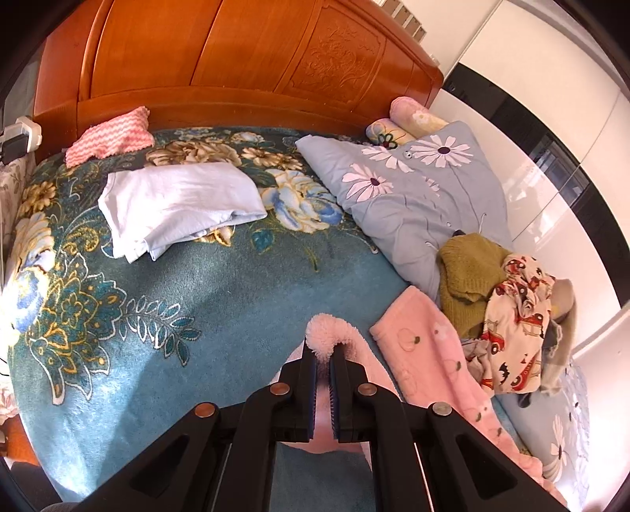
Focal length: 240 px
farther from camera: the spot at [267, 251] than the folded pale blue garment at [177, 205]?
Yes
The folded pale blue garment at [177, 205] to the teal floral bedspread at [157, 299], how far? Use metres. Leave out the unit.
0.137
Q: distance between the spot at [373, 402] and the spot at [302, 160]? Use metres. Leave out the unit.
0.616
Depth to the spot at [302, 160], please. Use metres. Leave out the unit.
0.576
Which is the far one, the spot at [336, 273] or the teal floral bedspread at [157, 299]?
spot at [336, 273]
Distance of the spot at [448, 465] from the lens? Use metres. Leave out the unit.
0.039
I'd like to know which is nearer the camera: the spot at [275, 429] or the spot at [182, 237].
spot at [275, 429]
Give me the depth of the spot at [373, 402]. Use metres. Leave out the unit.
0.066
